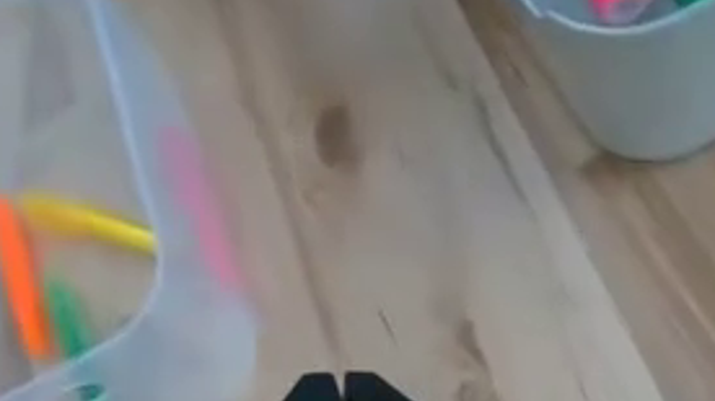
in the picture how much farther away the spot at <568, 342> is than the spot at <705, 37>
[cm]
4.0
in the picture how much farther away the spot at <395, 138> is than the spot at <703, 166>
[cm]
4.8
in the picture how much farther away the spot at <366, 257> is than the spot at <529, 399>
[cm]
4.5
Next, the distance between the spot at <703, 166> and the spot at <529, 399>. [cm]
9.5
